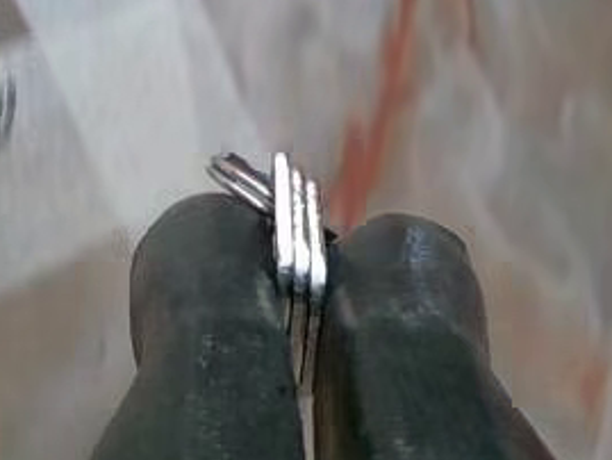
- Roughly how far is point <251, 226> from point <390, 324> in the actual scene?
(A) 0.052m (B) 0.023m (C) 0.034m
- B
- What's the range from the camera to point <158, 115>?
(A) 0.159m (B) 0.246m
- A
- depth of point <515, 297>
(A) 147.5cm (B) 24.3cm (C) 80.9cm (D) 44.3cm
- B
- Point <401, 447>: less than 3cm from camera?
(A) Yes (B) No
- B
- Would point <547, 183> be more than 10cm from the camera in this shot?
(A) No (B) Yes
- B
